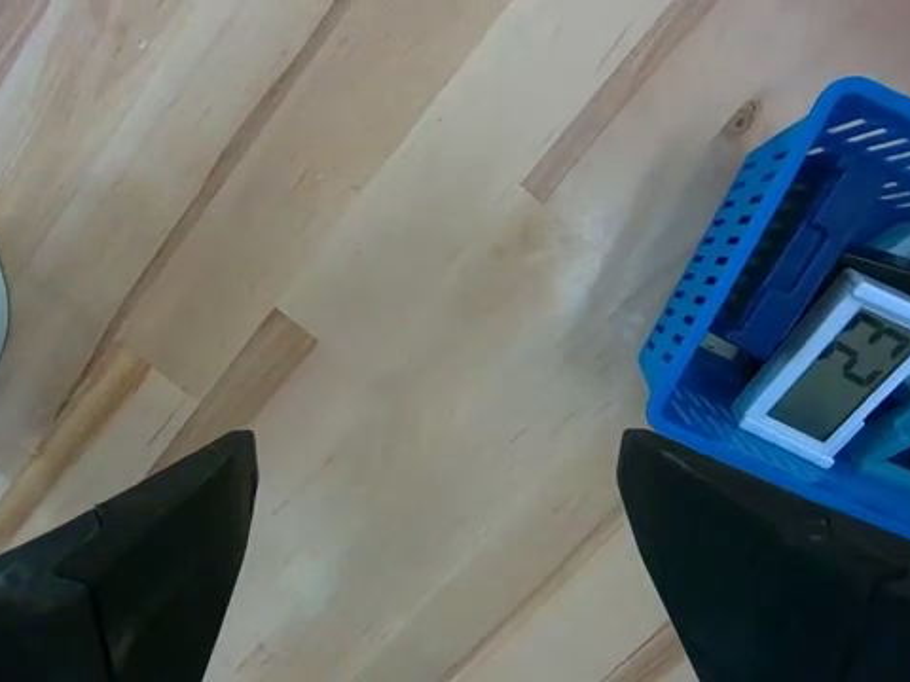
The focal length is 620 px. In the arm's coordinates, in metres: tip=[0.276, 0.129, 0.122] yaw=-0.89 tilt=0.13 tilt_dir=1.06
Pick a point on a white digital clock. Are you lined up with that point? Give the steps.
White digital clock: at (867, 338)
Going straight down, the gripper lands at: (430, 317)
Error right in the picture ≈ 0.141 m
Error up in the picture ≈ 0.001 m
Picture right, in the arm's axes = (cos(yaw), sin(yaw)) = (cos(-0.89), sin(-0.89)) = (0.629, -0.777)
Picture up, in the arm's axes = (-sin(yaw), cos(yaw)) = (0.777, 0.629)
Move = error right × picture right + error up × picture up = 0.141 × (0.629, -0.777) + 0.001 × (0.777, 0.629) = (0.089, -0.109) m
Goal = tip + move = (0.276, 0.129) + (0.089, -0.109) = (0.365, 0.020) m
Length of the move = √(0.089² + (-0.109)²) = 0.141 m
Lined up (within 0.02 m)? 0.141 ≥ 0.02, so no
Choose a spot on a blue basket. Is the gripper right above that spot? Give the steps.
Blue basket: at (863, 116)
Going straight down, the gripper lands at: (430, 317)
Error right in the picture ≈ 0.121 m
Error up in the picture ≈ 0.069 m
Picture right, in the arm's axes = (cos(yaw), sin(yaw)) = (cos(-0.89), sin(-0.89)) = (0.629, -0.777)
Picture up, in the arm's axes = (-sin(yaw), cos(yaw)) = (0.777, 0.629)
Move = error right × picture right + error up × picture up = 0.121 × (0.629, -0.777) + 0.069 × (0.777, 0.629) = (0.130, -0.051) m
Goal = tip + move = (0.276, 0.129) + (0.130, -0.051) = (0.406, 0.078) m
Length of the move = √(0.130² + (-0.051)²) = 0.140 m
Lined up (within 0.02 m)? 0.140 ≥ 0.02, so no
